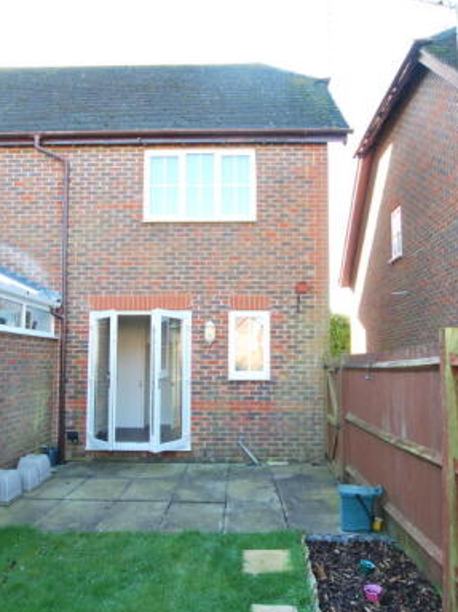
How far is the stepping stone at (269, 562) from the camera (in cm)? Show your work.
Edges: (242, 562), (291, 562)
True span: about 39.3 cm
Span in pixels = 291 - 242 = 49 px
Focal length: about 430 px
Depth = focal length * true span / span in pixels = 430 * 39.3 / 49 = 344.9 cm
